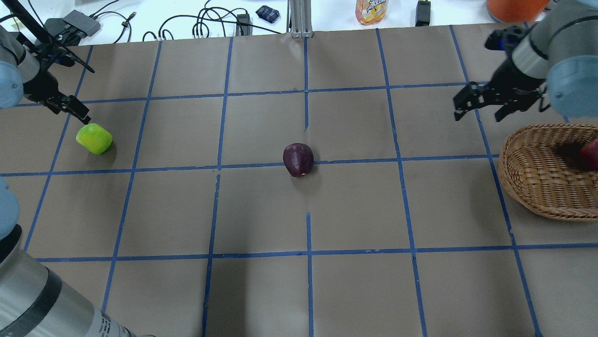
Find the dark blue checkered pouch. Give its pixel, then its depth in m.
(266, 13), 1.208 m
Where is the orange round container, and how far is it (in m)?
(501, 10), 1.113 m
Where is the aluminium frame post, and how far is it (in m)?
(301, 25), 1.023 m
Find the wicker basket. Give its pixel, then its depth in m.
(540, 178), 0.809 m
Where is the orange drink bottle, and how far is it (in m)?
(366, 12), 1.141 m
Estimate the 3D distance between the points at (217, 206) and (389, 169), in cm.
46.1
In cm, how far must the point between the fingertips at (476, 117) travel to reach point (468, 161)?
19.4
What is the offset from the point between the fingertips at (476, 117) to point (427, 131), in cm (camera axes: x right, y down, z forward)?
-2.8, 0.8, 20.1
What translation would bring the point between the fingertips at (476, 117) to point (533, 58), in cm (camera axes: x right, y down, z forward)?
-1.8, -6.1, -19.9
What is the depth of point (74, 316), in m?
0.386
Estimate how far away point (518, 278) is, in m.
0.739
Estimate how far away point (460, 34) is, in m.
1.039
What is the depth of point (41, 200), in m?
0.883
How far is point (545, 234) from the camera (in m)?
0.774
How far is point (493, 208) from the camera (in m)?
0.804
